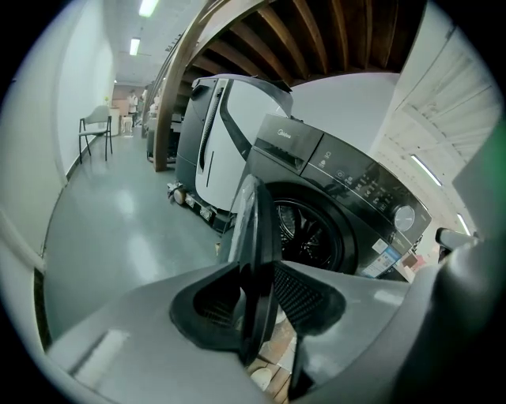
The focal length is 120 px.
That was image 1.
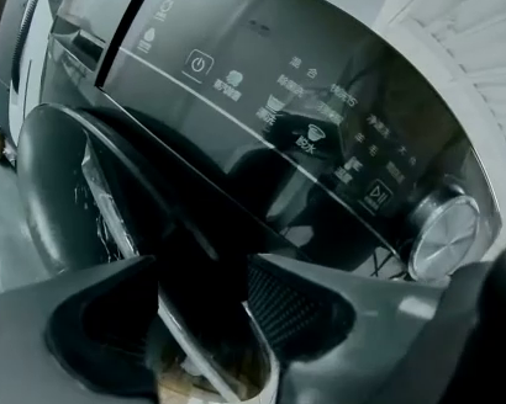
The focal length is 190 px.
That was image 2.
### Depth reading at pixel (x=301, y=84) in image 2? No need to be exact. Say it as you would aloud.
nine centimetres

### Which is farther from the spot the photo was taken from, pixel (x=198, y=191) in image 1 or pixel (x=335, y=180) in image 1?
pixel (x=198, y=191) in image 1

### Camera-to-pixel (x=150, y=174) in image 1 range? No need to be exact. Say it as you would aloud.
one hundred ten centimetres

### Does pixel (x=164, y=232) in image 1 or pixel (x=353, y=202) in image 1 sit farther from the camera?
pixel (x=164, y=232) in image 1

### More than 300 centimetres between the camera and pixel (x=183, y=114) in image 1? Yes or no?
no

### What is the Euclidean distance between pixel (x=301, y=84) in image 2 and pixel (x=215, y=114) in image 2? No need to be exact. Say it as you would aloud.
five centimetres

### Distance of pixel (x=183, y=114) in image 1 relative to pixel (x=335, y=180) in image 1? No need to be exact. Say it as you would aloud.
one hundred seventy-eight centimetres

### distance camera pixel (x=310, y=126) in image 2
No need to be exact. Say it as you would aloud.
ten centimetres

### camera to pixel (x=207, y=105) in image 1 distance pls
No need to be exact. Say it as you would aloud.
fifty-three centimetres

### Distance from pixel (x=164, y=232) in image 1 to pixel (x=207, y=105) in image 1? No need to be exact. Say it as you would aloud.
eighty-eight centimetres

